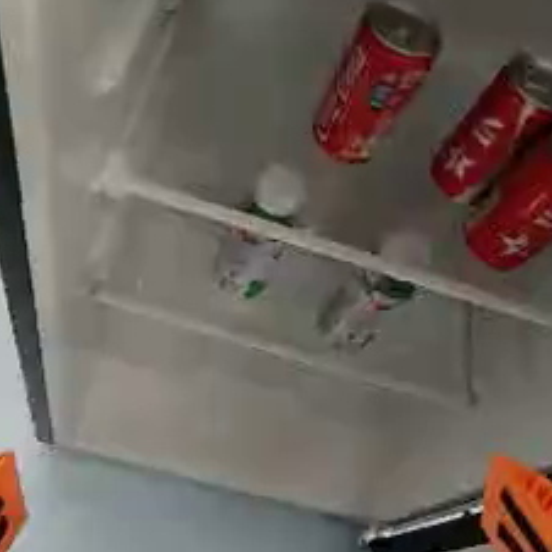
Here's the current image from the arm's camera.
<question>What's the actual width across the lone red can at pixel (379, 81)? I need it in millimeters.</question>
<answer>I'd estimate 53 mm.</answer>
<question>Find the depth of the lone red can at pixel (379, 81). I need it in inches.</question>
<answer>Depth: 15.4 in.</answer>
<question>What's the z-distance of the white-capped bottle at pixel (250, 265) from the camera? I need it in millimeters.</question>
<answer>The camera is 543 mm from the white-capped bottle at pixel (250, 265).</answer>
